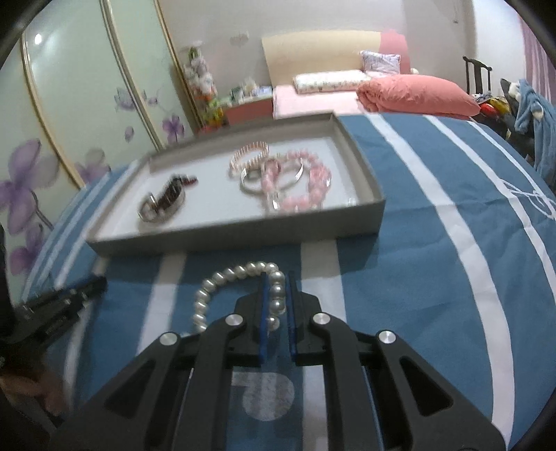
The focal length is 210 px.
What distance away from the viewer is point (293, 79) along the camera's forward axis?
5.497ft

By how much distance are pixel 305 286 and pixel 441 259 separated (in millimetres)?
107

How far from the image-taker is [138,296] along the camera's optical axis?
158mm

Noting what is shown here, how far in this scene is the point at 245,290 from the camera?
14.7cm

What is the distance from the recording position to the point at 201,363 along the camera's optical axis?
5.4 centimetres

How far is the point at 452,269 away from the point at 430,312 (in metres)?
0.042

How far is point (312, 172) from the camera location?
0.207m

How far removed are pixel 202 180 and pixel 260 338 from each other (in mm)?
234

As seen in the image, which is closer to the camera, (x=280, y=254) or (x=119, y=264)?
(x=280, y=254)

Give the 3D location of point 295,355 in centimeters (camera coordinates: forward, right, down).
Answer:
(6.5, 0.6, 4.6)

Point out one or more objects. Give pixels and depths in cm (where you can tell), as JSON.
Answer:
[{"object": "grey tray", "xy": [243, 238], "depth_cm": 16.1}, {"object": "white pearl bracelet", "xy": [213, 286]}]

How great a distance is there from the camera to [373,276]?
133 mm

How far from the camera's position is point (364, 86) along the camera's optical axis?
105.0cm

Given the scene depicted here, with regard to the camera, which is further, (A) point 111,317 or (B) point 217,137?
(B) point 217,137

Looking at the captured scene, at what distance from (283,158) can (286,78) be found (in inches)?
77.53

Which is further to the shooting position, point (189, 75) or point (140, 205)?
point (189, 75)

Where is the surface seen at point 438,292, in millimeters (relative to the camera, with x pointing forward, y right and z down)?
(111, 111, 45)

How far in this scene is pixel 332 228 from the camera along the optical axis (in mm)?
150
